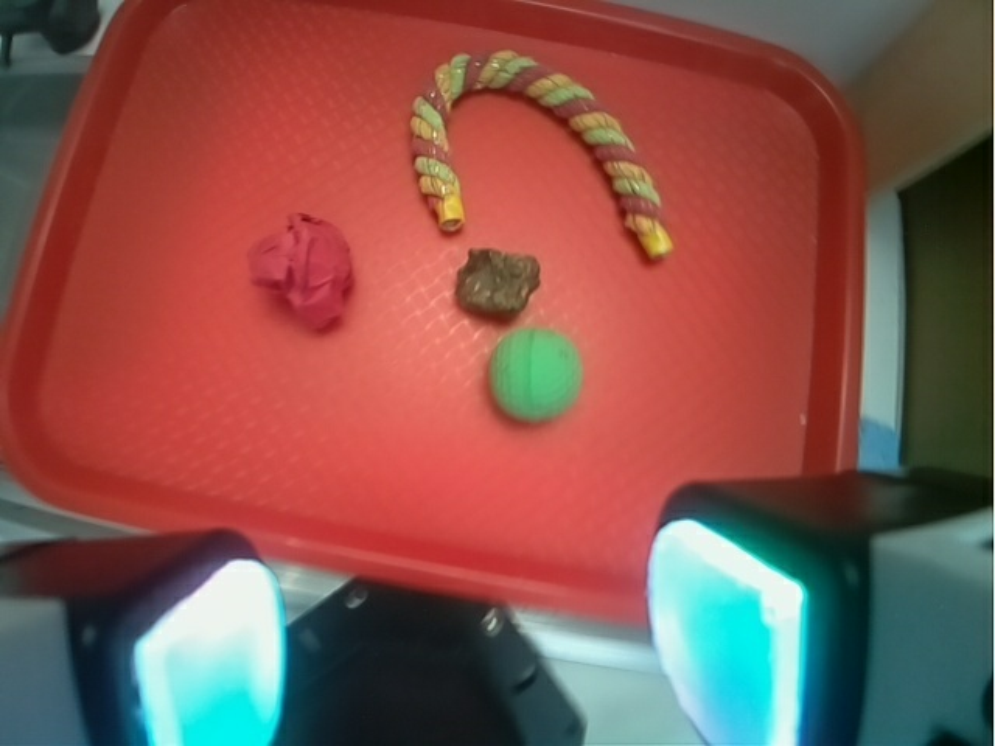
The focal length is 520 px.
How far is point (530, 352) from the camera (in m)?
0.208
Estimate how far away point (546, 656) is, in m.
0.229
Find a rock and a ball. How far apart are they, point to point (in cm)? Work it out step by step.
Rock: at (498, 283), depth ≈ 22.0 cm
Ball: at (537, 375), depth ≈ 20.6 cm
Difference across the image ≈ 4.2 cm
Depth difference = 22.0 - 20.6 = 1.4 cm
Distance = sqrt(difference across the image^2 + depth difference^2) = sqrt(4.2^2 + 1.4^2) = 4.4 cm
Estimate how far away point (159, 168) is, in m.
0.247
